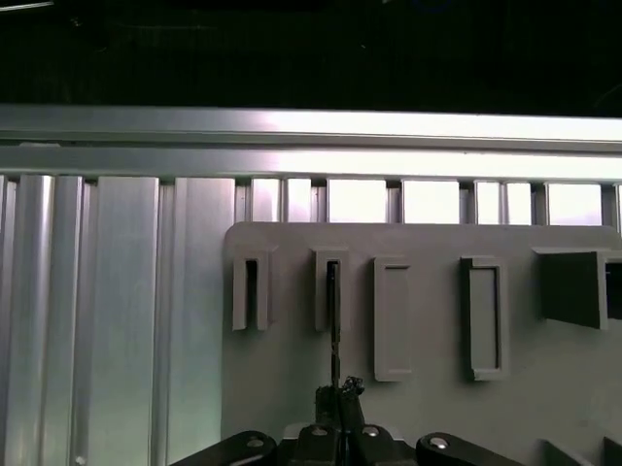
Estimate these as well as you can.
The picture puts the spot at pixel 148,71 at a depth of 99.1 cm.
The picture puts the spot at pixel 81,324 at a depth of 19.3 cm.
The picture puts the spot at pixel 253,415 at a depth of 18.9 cm.
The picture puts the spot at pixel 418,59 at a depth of 102.8 cm.
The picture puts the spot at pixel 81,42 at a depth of 98.6 cm.
